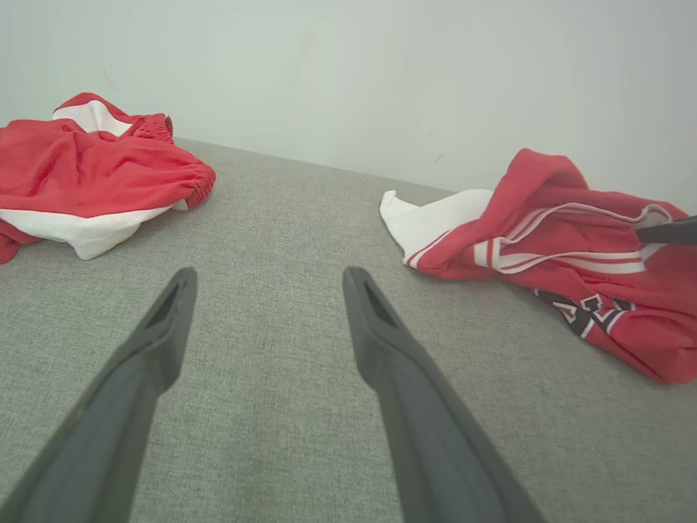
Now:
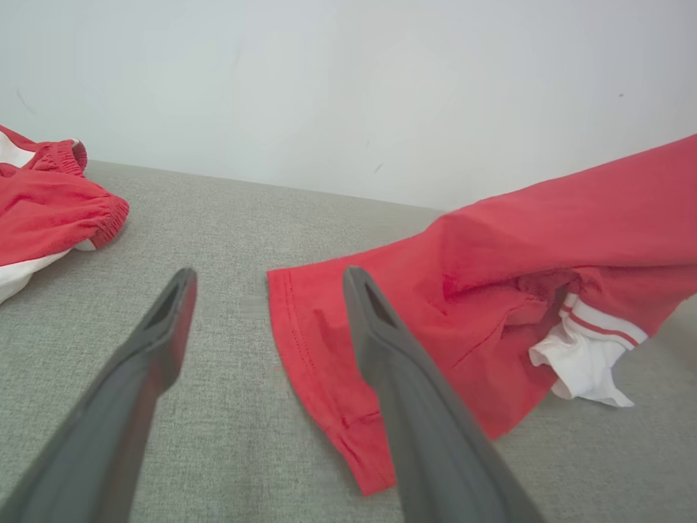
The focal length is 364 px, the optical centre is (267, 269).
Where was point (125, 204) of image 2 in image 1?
[213, 171]
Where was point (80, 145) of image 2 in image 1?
[169, 119]
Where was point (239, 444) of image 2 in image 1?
[321, 379]
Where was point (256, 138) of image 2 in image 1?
[320, 123]
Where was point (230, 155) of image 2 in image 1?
[293, 138]
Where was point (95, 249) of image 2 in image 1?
[188, 209]
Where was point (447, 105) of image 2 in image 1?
[517, 98]
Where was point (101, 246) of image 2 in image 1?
[192, 206]
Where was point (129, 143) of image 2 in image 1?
[199, 123]
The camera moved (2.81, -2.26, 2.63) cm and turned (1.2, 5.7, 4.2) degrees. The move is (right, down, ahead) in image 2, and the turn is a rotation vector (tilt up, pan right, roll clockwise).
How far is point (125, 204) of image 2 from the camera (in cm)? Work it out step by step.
Same point in image 1: (213, 171)
Lens distortion: small
With the camera's turn undone = (213, 171) rotated by (-1.2, -5.7, -4.2) degrees = (169, 183)
Parallax in x = 169 - 125 = 44 px
Pixels from centre = 169 - 267 = -98 px
Depth = (focal length · move right - pixels from centre · move ahead) / parallax = (364 · 2.81 - (-98) · 2.63) / 44 = (1022.84 - (-257.74)) / 44 = 1280.58 / 44 = 29.1 cm
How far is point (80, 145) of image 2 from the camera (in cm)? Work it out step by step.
Same point in image 1: (169, 119)
Lens distortion: small
With the camera's turn undone = (169, 119) rotated by (-1.2, -5.7, -4.2) degrees = (119, 132)
Parallax in x = 119 - 80 = 39 px
Pixels from centre = 119 - 267 = -148 px
Depth = (focal length · move right - pixels from centre · move ahead) / parallax = (364 · 2.81 - (-148) · 2.63) / 39 = (1022.84 - (-389.24)) / 39 = 1412.08 / 39 = 36.2 cm
